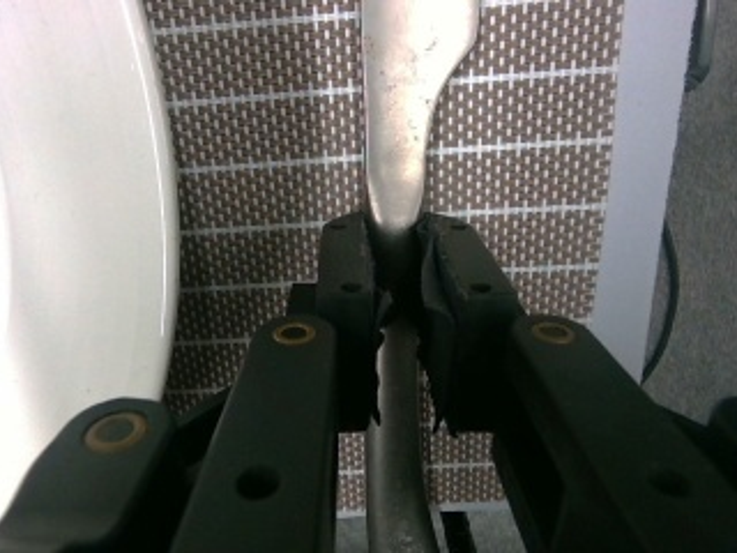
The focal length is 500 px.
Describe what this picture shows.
A black robot gripper is closed around a metal knife lying over a brown woven placemat with pale stripes, with part of a white plate on the left.

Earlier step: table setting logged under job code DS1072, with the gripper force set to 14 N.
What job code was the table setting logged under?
DS1072

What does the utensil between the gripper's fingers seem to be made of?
Dull, silvery metal

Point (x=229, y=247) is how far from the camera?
Approximately 10.8 centimetres.

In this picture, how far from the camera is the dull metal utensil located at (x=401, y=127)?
Approximately 9.0 centimetres.

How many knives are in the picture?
There is one knife.

